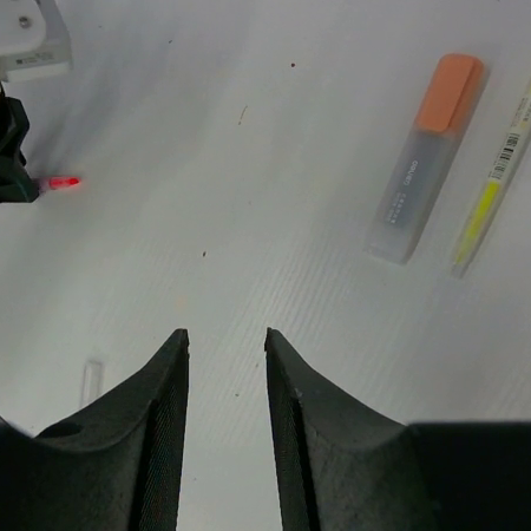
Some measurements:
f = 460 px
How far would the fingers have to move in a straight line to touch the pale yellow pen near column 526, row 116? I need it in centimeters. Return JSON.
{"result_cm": 20.8}
